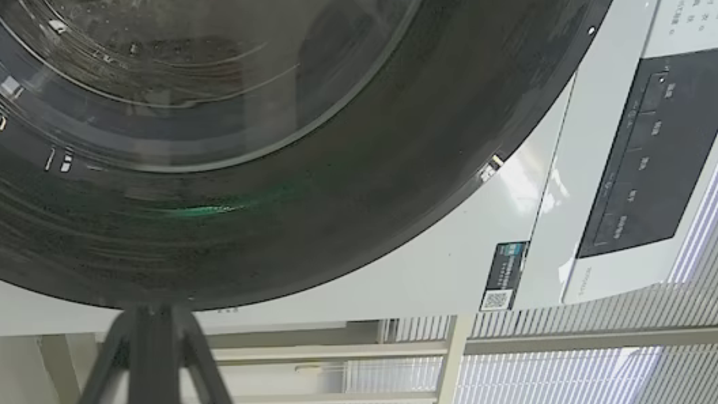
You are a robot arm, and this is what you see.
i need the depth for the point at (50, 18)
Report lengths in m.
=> 0.404 m
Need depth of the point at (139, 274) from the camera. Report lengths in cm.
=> 42.5 cm
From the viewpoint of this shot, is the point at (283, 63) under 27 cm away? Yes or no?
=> no
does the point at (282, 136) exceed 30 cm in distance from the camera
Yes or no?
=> yes
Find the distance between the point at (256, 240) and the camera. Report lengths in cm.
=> 43.4 cm
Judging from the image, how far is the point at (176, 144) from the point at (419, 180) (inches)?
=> 6.2 in
